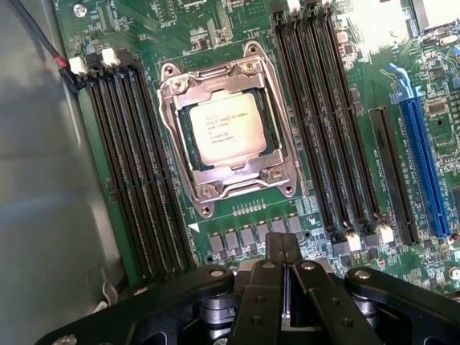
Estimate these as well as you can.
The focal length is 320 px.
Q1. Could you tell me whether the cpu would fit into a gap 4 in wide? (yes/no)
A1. Yes.

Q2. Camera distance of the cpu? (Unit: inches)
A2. 7.8 in.

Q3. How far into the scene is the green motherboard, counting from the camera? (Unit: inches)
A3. 8.0 in.

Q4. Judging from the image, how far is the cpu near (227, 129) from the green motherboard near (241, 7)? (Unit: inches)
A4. 3.2 in.

